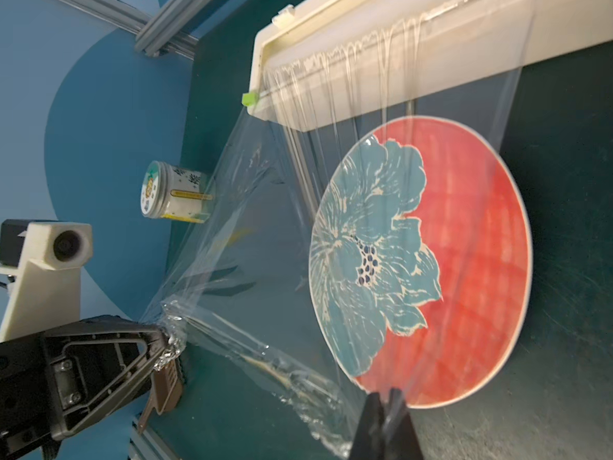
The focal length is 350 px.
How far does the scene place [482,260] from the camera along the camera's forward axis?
0.752 ft

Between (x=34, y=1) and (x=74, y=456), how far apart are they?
77.5cm

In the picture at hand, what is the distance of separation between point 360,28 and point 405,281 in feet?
0.656

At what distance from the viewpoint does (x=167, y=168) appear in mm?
588

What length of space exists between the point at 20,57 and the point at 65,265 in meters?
0.601

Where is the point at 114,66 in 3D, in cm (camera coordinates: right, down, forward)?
(-36.7, -30.1, 77.1)

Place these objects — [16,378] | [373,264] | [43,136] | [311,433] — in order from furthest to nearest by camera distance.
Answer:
[43,136], [311,433], [373,264], [16,378]

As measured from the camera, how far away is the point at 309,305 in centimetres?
39.8

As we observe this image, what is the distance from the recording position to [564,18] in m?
0.181

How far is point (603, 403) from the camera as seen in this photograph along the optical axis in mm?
178

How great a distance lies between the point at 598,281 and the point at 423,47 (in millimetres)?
195

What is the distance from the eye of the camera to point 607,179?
188 millimetres

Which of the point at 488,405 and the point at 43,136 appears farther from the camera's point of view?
the point at 43,136

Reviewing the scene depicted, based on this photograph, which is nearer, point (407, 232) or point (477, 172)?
point (477, 172)

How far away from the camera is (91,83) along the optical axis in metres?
0.753

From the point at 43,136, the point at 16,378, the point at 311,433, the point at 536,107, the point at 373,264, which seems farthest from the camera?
the point at 43,136

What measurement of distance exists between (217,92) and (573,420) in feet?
2.256

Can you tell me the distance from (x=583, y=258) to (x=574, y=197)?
39 mm

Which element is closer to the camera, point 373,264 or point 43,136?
point 373,264

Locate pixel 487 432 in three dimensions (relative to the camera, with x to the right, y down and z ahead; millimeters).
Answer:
(129, 135, 229)

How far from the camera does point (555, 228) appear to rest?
209mm

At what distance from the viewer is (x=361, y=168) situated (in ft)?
1.086

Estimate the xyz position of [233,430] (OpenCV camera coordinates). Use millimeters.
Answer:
(-93, 252, 501)
